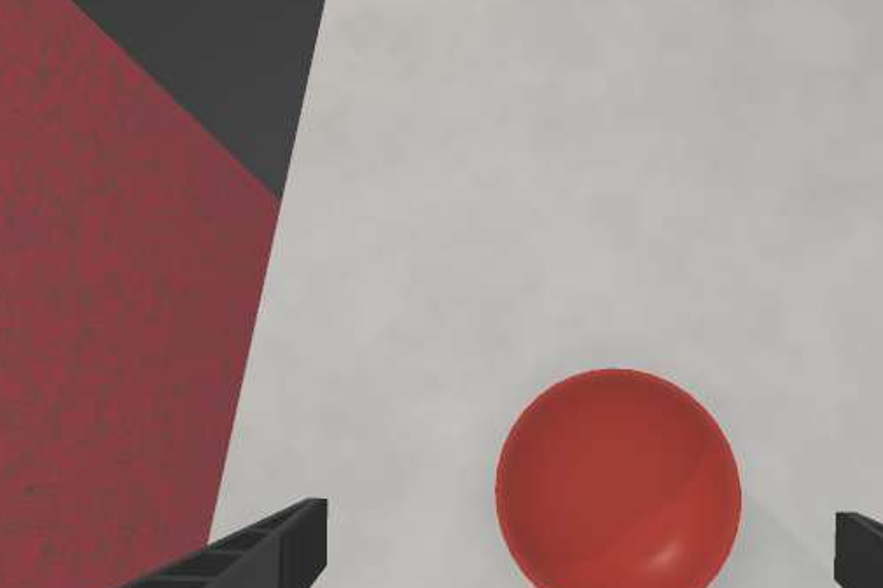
<question>From the hand camera, give the spot at (x=705, y=286)'s vertical offset from the gripper centerline. Roughly is fine.</question>
<answer>up by 5 cm</answer>
<question>What's the sideways correction so the jaws line up with the spot at (x=418, y=532)? Roughly is fine.</question>
<answer>left by 8 cm</answer>
<question>Work out how far the gripper fingertips are from the bowl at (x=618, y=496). Roughly is fine.</question>
<answer>around 27 cm</answer>
